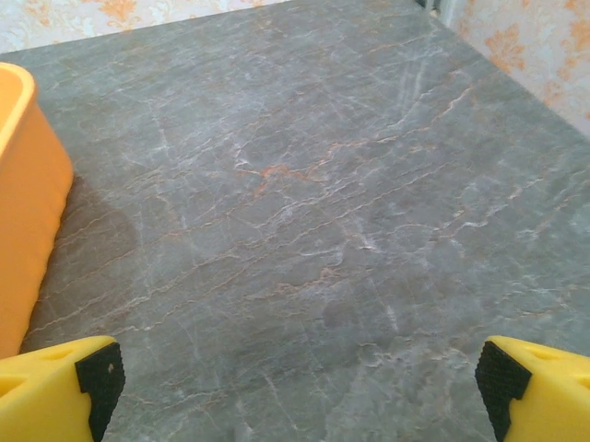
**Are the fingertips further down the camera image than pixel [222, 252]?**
yes

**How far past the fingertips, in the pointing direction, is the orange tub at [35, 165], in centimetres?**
11

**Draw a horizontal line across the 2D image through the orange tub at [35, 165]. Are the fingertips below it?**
yes

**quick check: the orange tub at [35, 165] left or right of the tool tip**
left

